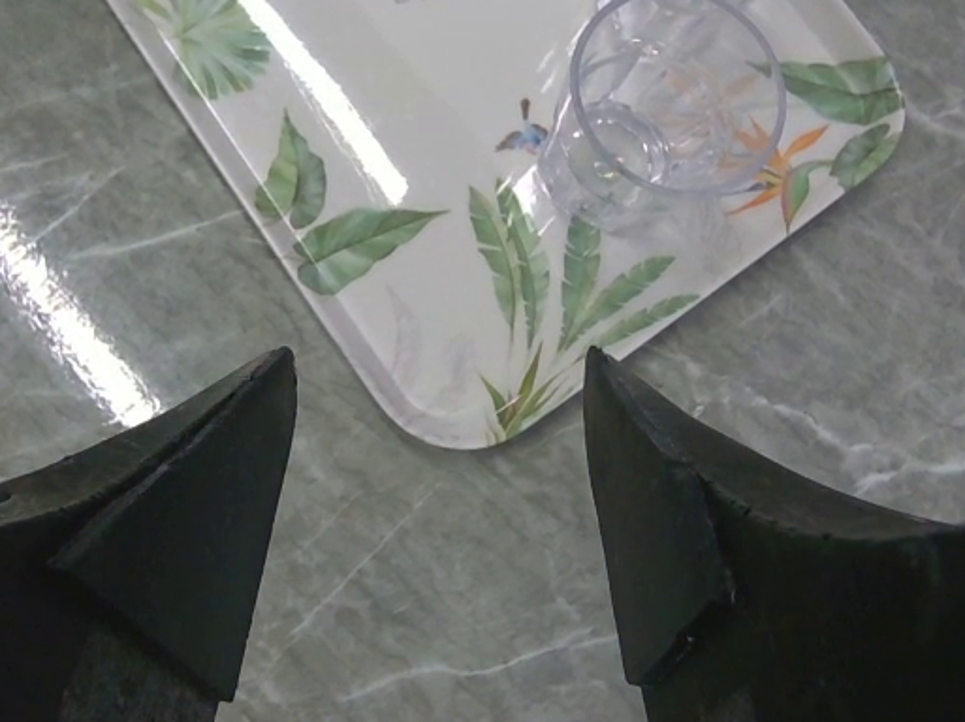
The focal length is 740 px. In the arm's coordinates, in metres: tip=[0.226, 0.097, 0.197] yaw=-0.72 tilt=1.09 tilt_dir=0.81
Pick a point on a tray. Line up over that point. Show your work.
Tray: at (348, 47)
Spot straight below the gripper: (415, 407)
Error right in the image ~ -0.036 m
Error up in the image ~ 0.170 m
Image right, in the arm's axes = (cos(yaw), sin(yaw)) = (cos(-0.72), sin(-0.72)) = (0.752, -0.659)
Image up, in the arm's axes = (-sin(yaw), cos(yaw)) = (0.659, 0.752)
Move = error right * image right + error up * image up = -0.036 * (0.752, -0.659) + 0.170 * (0.659, 0.752) = (0.085, 0.152) m
Target = tip + move = (0.226, 0.097) + (0.085, 0.152) = (0.311, 0.249) m
Length of the move = sqrt(0.085**2 + 0.152**2) = 0.174 m
Already lined up (within 0.02 m)? 0.174 >= 0.02, so no
